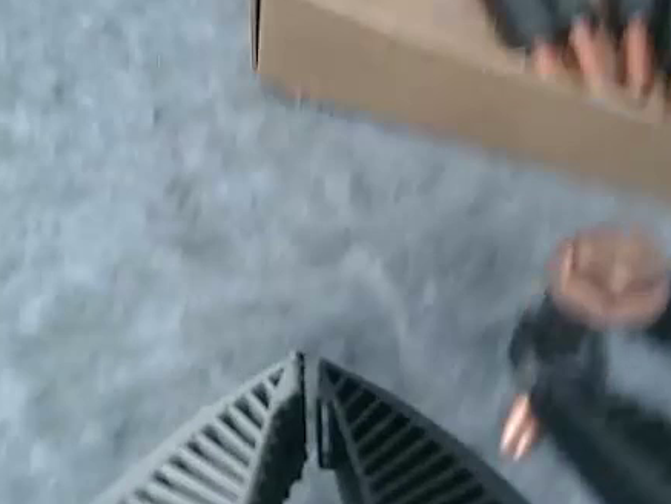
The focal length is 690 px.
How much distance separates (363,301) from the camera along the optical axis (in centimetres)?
17.1

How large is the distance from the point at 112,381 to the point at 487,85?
121 millimetres

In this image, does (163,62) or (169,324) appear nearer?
(169,324)

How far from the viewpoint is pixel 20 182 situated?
0.182 m

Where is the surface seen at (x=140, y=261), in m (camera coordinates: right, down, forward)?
(-0.048, 0.003, 0.174)

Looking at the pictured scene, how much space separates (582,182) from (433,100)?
5.0 cm

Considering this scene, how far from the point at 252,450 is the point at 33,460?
0.076m

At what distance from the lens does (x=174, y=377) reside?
0.161 m

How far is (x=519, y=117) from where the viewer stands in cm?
18.9

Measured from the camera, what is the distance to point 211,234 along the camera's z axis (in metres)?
0.178

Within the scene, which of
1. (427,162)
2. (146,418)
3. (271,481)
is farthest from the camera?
(427,162)

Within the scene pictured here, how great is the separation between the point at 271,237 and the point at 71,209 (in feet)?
0.164

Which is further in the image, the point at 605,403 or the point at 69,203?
the point at 69,203

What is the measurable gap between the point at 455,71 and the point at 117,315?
0.349 feet

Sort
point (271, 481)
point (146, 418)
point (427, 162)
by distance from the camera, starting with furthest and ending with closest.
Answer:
point (427, 162), point (146, 418), point (271, 481)

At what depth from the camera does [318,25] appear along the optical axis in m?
0.181

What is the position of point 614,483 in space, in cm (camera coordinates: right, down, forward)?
(4.3, 3.5, 10.3)

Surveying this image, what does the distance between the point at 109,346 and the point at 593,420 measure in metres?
0.109

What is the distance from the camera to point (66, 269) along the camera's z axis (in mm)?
172

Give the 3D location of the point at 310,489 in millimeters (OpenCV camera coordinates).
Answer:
(-5, 52, 149)

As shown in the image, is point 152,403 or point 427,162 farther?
point 427,162

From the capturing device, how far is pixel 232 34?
0.664 feet

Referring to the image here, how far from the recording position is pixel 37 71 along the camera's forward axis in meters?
0.196
